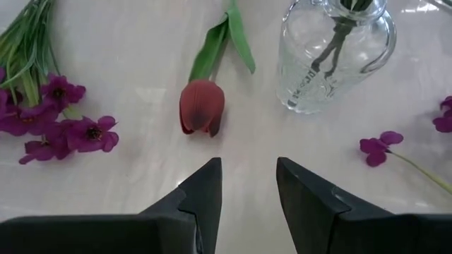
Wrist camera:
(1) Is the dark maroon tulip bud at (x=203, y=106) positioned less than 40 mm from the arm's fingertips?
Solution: no
